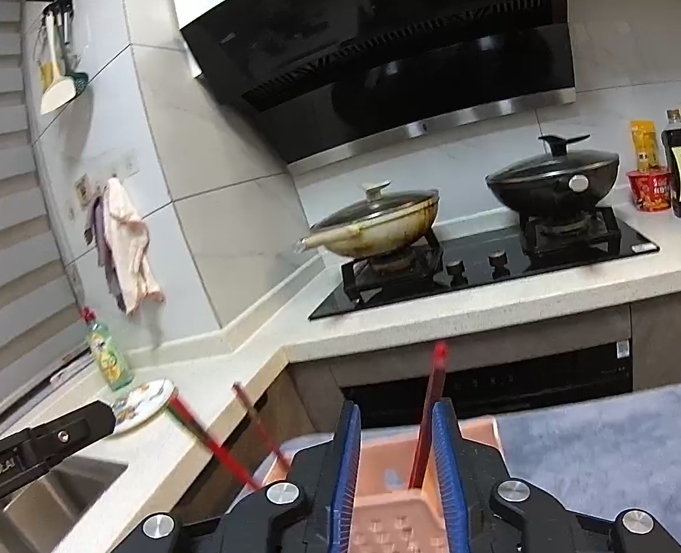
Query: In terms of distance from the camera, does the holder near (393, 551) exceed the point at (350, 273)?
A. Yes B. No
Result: B. No
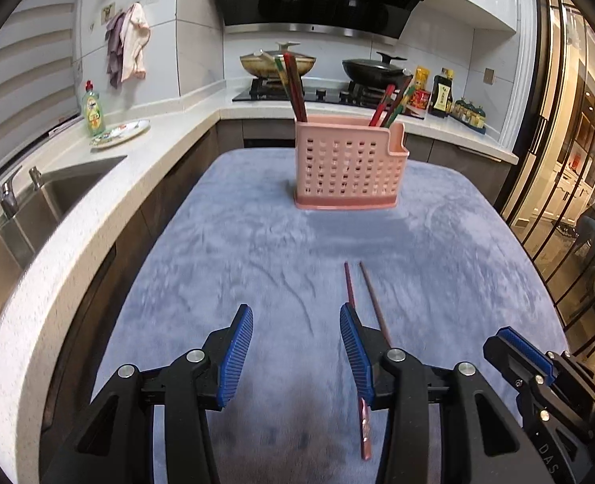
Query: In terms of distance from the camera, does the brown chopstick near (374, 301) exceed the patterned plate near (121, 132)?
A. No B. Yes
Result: A. No
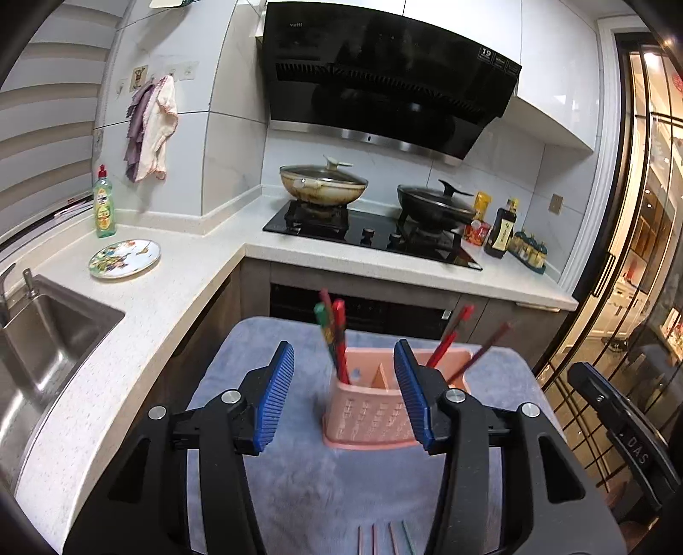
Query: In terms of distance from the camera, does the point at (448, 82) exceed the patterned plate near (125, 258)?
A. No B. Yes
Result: B. Yes
